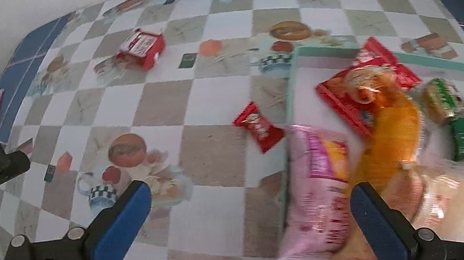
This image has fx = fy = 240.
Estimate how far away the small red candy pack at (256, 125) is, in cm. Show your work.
Physical span ≈ 4.4 cm
Endpoints: (241, 111), (276, 144)
Span in pixels = √((276 - 241)² + (144 - 111)²) = 48 px
Distance = focal length × physical span / span in pixels = 240 × 4.4 / 48 = 22.0 cm
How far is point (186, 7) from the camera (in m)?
0.356
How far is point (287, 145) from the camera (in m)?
0.181
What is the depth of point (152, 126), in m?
0.246
